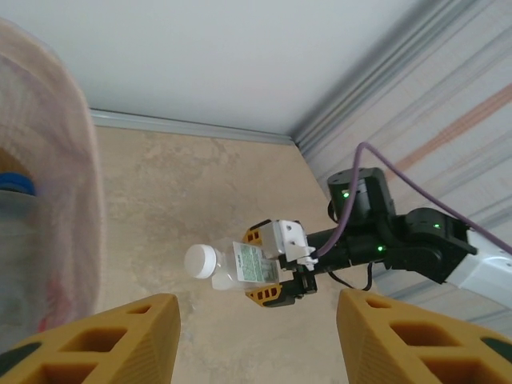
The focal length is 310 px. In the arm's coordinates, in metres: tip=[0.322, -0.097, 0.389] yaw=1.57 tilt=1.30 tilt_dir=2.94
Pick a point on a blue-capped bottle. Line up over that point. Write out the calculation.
Blue-capped bottle: pixel (14, 186)
Spot straight below the gripper: below the image
Error right in the image ≈ -0.105 m
Error up in the image ≈ 0.119 m
Image right, in the arm's axes = (cos(yaw), sin(yaw)) = (cos(1.57), sin(1.57)) = (0.001, 1.000)
Image up, in the arm's axes = (-sin(yaw), cos(yaw)) = (-1.000, 0.001)
Move = error right × image right + error up × image up = -0.105 × (0.001, 1.000) + 0.119 × (-1.000, 0.001) = (-0.119, -0.105) m
New position = tip + move = (0.322, -0.097) + (-0.119, -0.105) = (0.203, -0.202) m
Length of the move = √((-0.119)² + (-0.105)²) = 0.159 m
Lined up already (within 0.02 m)? 0.159 ≥ 0.02, so no
